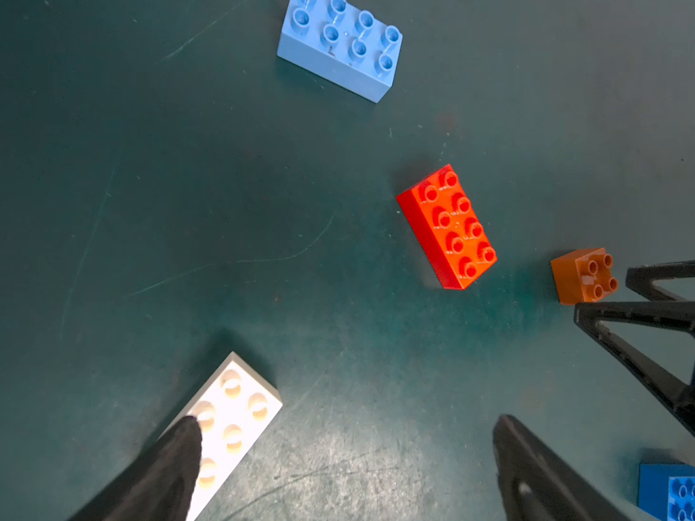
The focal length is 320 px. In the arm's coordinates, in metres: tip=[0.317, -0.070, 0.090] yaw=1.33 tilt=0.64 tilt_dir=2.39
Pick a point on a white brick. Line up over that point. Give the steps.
White brick: at (235, 416)
Going straight down, the gripper lands at: (295, 375)
Error right in the picture ≈ -0.031 m
Error up in the picture ≈ -0.010 m
Picture right, in the arm's axes = (cos(yaw), sin(yaw)) = (cos(1.33), sin(1.33)) = (0.238, 0.971)
Picture up, in the arm's axes = (-sin(yaw), cos(yaw)) = (-0.971, 0.238)
Move = error right × picture right + error up × picture up = -0.031 × (0.238, 0.971) + (-0.010) × (-0.971, 0.238) = (0.002, -0.032) m
Target = tip + move = (0.317, -0.070) + (0.002, -0.032) = (0.319, -0.102) m
Length of the move = √(0.002² + (-0.032)²) = 0.032 m
Lined up already (within 0.02 m)? 0.032 ≥ 0.02, so no
